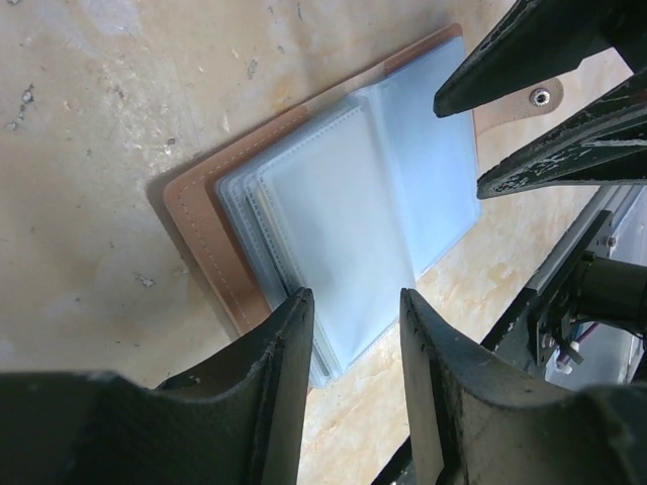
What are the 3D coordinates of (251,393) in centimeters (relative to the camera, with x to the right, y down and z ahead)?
(-1.1, 2.3, 6.8)

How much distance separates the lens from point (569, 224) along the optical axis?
0.39m

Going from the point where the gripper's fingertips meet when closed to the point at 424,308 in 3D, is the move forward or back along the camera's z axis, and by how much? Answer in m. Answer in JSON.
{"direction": "back", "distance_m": 0.030}

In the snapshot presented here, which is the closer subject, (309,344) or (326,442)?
(309,344)

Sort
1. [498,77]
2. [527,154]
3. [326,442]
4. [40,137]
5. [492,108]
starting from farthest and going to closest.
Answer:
[492,108], [326,442], [498,77], [527,154], [40,137]

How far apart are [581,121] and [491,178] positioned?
31mm

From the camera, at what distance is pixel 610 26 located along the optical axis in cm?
15.2

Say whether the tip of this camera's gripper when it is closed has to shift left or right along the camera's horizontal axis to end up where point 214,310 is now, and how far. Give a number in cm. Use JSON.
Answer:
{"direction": "left", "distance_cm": 4.6}

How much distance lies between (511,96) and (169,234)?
18.6cm

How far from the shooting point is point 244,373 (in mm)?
79

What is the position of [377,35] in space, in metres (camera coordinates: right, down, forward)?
(0.021, -0.081, 0.170)

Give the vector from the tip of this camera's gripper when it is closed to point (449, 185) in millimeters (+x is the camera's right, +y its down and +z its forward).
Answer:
(51, -47, 61)

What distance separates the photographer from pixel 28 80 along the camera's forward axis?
10.0 centimetres

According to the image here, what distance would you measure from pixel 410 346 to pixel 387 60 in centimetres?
11.8

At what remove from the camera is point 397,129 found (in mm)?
174

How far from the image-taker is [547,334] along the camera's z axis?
380 mm

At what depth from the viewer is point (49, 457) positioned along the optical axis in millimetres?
31

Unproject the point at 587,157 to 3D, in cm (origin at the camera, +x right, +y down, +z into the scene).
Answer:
(8.8, -2.9, 13.9)

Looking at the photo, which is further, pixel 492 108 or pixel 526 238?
pixel 526 238

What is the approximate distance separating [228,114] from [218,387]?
9.0cm

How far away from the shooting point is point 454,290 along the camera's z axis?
0.26 m

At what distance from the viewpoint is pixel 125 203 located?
120 millimetres

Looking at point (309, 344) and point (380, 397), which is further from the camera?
point (380, 397)

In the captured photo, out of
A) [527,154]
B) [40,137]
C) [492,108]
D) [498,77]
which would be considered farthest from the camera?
[492,108]

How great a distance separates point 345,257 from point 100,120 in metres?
0.09

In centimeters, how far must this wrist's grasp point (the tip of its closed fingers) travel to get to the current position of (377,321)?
4.3

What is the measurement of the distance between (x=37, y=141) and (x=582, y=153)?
15.2 centimetres
